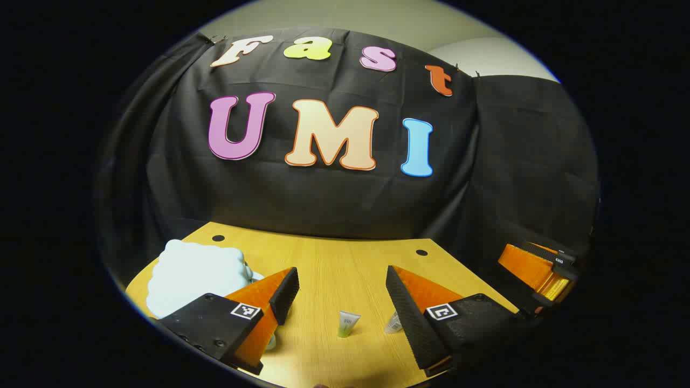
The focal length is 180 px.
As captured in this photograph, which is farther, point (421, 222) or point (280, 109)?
point (421, 222)

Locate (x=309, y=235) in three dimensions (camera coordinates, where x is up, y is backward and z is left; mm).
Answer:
(-193, -734, 154)

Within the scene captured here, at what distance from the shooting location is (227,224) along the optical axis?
0.678 metres

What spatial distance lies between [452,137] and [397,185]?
40.9 cm

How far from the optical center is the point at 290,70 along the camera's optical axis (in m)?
0.501

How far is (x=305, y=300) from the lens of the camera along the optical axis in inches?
14.03

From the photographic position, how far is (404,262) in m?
0.588

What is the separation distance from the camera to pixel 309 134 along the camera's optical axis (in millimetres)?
620

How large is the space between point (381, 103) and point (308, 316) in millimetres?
871

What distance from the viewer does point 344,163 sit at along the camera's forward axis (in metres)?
0.672

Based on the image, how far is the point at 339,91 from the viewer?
576 millimetres

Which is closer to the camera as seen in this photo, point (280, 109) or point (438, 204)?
point (280, 109)

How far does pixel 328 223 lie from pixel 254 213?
0.334 metres

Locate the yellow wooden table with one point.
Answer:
(345, 269)

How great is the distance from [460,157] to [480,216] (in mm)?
346

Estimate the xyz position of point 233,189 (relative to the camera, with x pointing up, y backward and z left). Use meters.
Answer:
(0.034, -0.645, 0.490)

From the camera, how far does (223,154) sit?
0.575 metres
